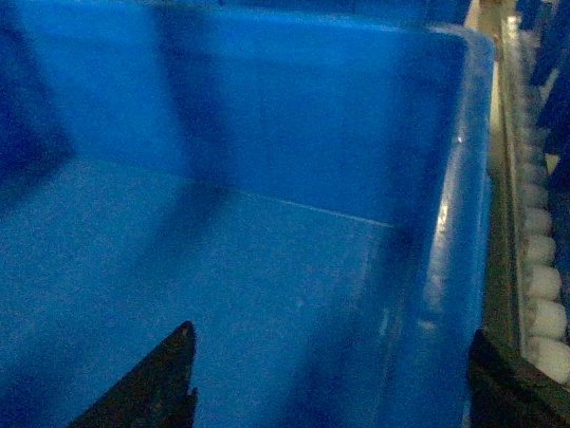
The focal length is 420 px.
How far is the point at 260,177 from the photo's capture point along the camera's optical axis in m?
0.34

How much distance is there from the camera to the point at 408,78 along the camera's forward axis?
24.2 cm

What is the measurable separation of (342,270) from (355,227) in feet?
0.13

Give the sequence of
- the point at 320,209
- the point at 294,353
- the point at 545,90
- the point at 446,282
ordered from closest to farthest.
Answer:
1. the point at 446,282
2. the point at 294,353
3. the point at 320,209
4. the point at 545,90

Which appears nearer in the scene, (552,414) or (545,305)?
(552,414)

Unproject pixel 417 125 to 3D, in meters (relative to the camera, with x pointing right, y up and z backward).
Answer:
(0.080, 0.054, -0.258)

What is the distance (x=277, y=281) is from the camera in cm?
29.7

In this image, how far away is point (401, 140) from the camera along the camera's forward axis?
26.9 cm

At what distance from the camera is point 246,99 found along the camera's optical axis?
29.5 cm

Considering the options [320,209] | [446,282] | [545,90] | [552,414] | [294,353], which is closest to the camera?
[552,414]

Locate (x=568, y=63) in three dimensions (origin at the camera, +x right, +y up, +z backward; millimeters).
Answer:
(267, 141, -402)

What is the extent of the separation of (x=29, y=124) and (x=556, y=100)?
51.1cm

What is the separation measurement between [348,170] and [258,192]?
8.3 centimetres

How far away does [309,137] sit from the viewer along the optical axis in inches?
11.70

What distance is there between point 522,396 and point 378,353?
19.3 cm

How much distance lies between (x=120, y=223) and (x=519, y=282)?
331 millimetres

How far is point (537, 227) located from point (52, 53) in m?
0.44

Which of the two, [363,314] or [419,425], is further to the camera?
[363,314]

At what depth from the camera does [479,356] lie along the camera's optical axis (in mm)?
86

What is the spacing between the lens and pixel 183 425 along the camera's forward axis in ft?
0.29

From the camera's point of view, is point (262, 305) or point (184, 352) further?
point (262, 305)

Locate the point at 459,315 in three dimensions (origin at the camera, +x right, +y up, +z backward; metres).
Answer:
(0.044, -0.026, -0.105)

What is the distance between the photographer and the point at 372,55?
24.2cm
